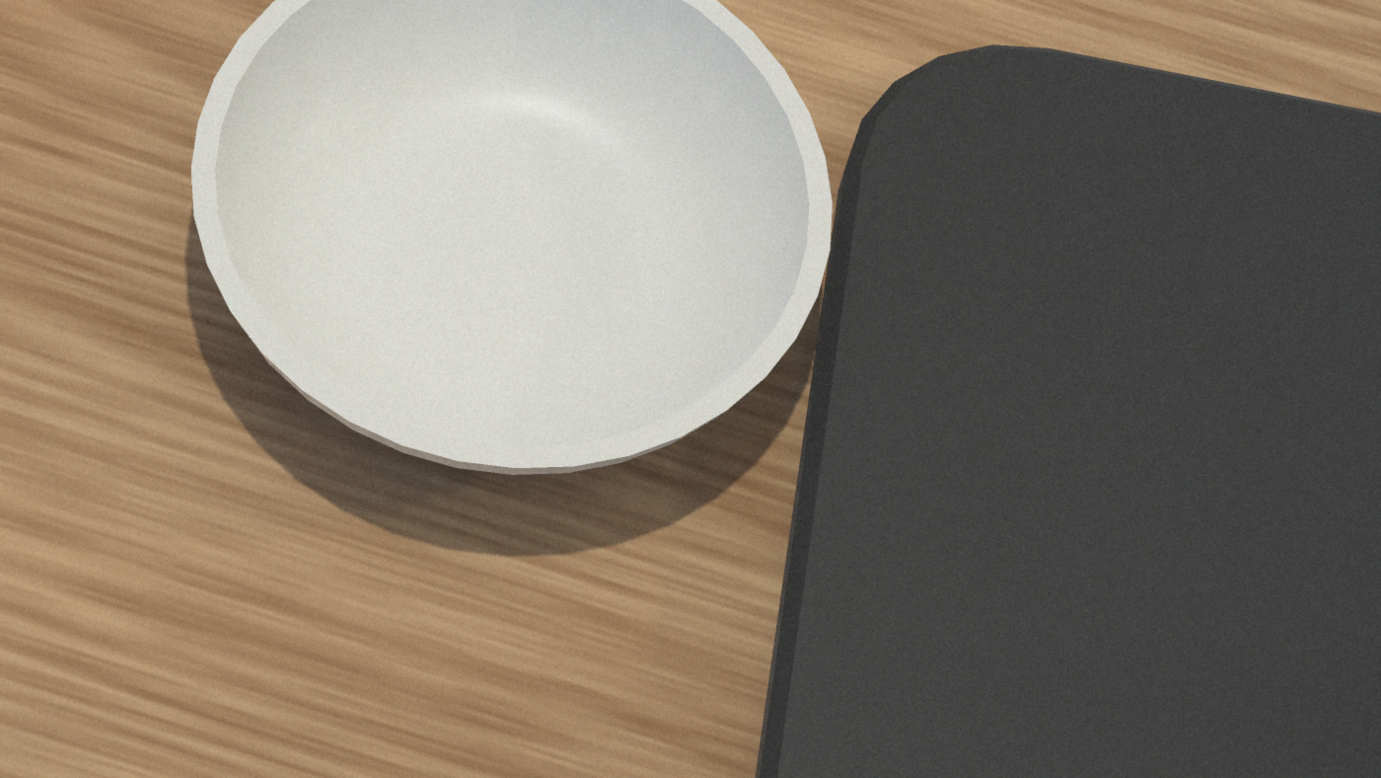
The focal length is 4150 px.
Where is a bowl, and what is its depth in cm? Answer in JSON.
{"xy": [512, 219], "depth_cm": 54.6}
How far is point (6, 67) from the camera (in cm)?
55.2
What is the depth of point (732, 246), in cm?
54.4
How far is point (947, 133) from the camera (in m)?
0.555
